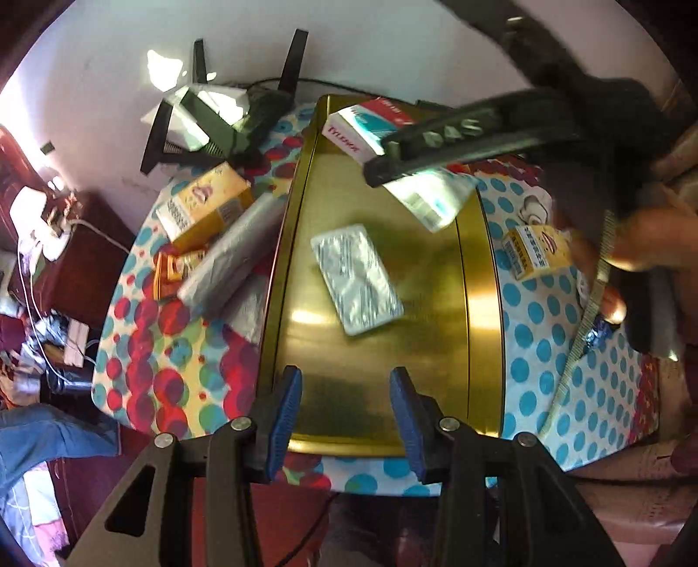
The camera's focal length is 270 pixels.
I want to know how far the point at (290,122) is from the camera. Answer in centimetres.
31.5 cm.
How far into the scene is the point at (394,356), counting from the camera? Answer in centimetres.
20.6 cm.
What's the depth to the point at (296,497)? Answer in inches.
26.5 in.
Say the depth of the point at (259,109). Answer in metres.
0.275 m.
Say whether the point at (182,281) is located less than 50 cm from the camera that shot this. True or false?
True.
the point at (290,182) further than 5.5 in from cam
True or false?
True.
